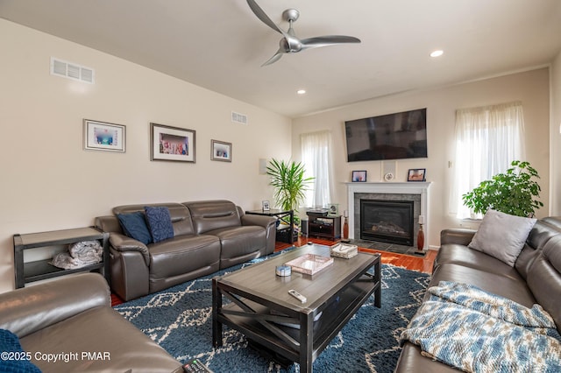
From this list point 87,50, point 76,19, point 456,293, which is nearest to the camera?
point 456,293

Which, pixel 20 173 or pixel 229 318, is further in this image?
pixel 20 173

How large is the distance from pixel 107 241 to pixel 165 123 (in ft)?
6.12

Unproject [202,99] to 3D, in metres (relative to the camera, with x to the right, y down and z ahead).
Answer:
(-1.31, -1.47, 4.14)

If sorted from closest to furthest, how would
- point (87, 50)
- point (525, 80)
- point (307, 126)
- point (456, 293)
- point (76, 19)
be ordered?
1. point (456, 293)
2. point (76, 19)
3. point (87, 50)
4. point (525, 80)
5. point (307, 126)

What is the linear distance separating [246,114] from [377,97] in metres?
2.52

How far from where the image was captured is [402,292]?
8.32ft

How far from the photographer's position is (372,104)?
15.7 feet

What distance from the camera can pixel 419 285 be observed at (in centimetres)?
269

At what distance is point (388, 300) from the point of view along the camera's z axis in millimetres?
2377

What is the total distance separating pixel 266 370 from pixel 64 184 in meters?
2.87

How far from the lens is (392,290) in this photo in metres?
2.61

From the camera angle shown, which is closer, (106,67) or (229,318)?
(229,318)

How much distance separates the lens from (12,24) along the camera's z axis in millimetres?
2438

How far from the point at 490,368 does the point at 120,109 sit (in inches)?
158

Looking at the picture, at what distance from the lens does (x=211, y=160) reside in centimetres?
429

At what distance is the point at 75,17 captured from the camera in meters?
2.35

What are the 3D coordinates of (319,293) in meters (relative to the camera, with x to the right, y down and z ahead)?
(0.25, 0.68, 1.55)

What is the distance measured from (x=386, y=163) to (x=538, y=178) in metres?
2.03

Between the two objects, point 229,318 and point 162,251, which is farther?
point 162,251

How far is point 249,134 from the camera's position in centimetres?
497

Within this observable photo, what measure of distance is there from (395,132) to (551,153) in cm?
201

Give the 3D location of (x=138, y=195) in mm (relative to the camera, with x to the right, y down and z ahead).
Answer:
(-1942, 126, 3377)
